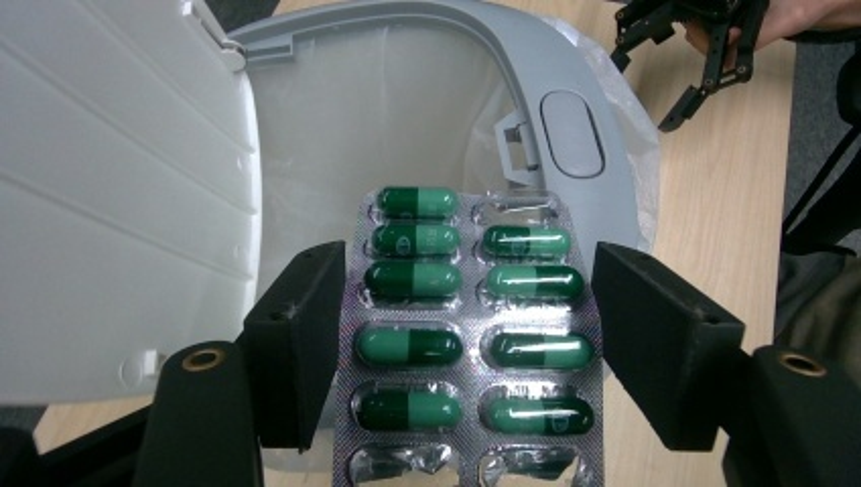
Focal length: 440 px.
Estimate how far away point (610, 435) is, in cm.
35.8
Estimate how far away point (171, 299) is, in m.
0.146
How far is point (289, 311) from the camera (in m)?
0.068
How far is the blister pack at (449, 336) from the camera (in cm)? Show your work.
True size ≈ 4.8 cm
Opposite edges: (342, 336), (600, 336)
Apparent size = 600 - 342 = 258 px
Distance = focal length × true size / apparent size = 440 × 4.8 / 258 = 8.2 cm
